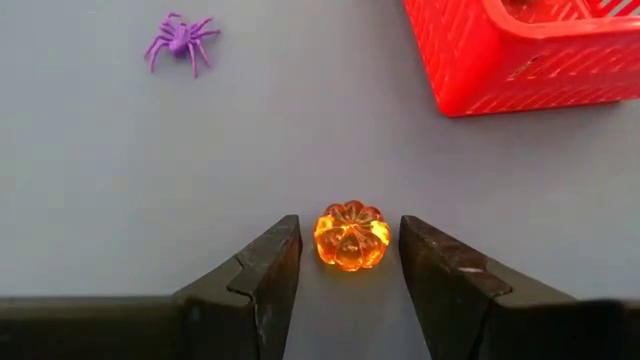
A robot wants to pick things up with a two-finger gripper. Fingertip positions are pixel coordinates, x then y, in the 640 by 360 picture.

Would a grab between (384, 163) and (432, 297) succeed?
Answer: No

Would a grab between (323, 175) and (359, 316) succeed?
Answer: Yes

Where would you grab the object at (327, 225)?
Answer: [[291, 200], [408, 280]]

